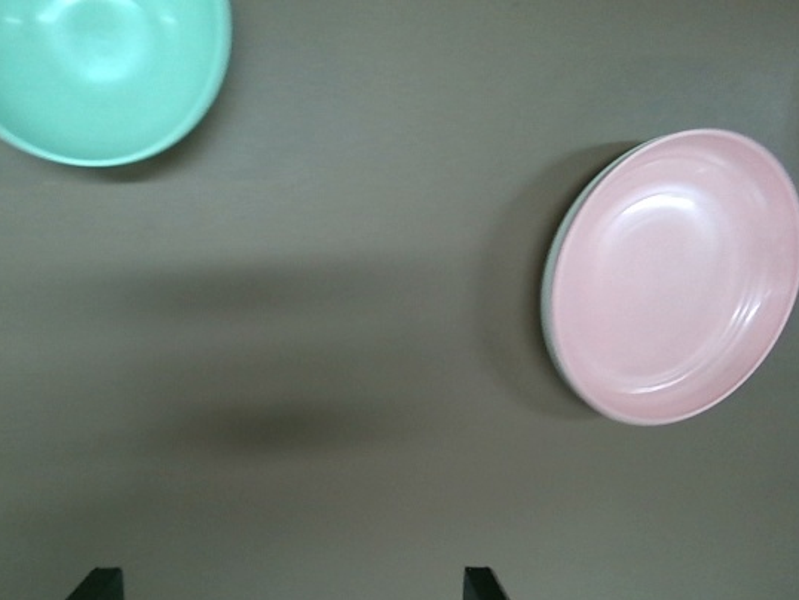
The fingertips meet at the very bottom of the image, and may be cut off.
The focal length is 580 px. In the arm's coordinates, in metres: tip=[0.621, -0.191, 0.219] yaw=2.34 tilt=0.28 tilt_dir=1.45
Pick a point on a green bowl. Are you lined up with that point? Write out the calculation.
Green bowl: pixel (83, 82)
Spot straight below the gripper: (254, 358)
Offset right in the image ≈ -0.083 m
Offset up in the image ≈ 0.164 m
Image right, in the arm's axes = (cos(yaw), sin(yaw)) = (cos(2.34), sin(2.34)) = (-0.696, 0.718)
Image up, in the arm's axes = (-sin(yaw), cos(yaw)) = (-0.718, -0.696)
Move = offset right × image right + offset up × image up = -0.083 × (-0.696, 0.718) + 0.164 × (-0.718, -0.696) = (-0.060, -0.174) m
New position = tip + move = (0.621, -0.191) + (-0.060, -0.174) = (0.561, -0.365) m
Length of the move = √((-0.060)² + (-0.174)²) = 0.184 m
Lined up (within 0.02 m)? 0.184 ≥ 0.02, so no
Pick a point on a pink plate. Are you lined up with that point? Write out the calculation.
Pink plate: pixel (674, 268)
Spot straight below the gripper: (254, 358)
Offset right in the image ≈ 0.299 m
Offset up in the image ≈ 0.049 m
Image right, in the arm's axes = (cos(yaw), sin(yaw)) = (cos(2.34), sin(2.34)) = (-0.696, 0.718)
Image up, in the arm's axes = (-sin(yaw), cos(yaw)) = (-0.718, -0.696)
Move = offset right × image right + offset up × image up = 0.299 × (-0.696, 0.718) + 0.049 × (-0.718, -0.696) = (-0.243, 0.181) m
New position = tip + move = (0.621, -0.191) + (-0.243, 0.181) = (0.378, -0.010) m
Length of the move = √((-0.243)² + 0.181²) = 0.303 m
Lined up (within 0.02 m)? 0.303 ≥ 0.02, so no
